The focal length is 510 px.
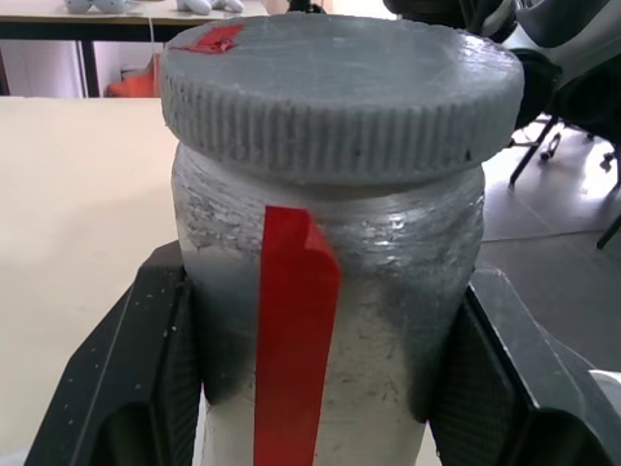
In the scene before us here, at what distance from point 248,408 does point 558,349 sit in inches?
1.68

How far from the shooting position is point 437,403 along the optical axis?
83 mm

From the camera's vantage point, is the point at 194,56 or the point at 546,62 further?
the point at 546,62

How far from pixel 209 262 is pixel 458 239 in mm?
32

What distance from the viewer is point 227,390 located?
0.247 ft

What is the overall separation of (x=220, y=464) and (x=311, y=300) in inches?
1.62

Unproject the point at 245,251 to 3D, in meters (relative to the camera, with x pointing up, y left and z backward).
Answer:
(-0.002, 0.008, -0.063)

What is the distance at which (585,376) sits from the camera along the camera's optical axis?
6.5cm

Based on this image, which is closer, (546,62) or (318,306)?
(318,306)

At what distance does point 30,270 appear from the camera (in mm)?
337

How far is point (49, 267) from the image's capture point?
1.120 ft

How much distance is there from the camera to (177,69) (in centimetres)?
6.1

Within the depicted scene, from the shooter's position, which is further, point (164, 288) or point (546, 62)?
point (546, 62)

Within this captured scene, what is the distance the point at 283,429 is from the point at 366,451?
0.53 inches

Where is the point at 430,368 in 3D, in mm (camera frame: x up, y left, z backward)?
(-20, -17, -75)

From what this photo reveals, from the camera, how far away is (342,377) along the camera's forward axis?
6.9 centimetres

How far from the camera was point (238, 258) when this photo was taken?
6.3cm

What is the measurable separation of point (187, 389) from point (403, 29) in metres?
0.064

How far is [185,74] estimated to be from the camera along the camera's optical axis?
0.059 meters

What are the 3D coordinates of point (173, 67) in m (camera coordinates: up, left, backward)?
(0.020, 0.017, -0.061)

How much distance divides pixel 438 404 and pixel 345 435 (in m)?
0.017
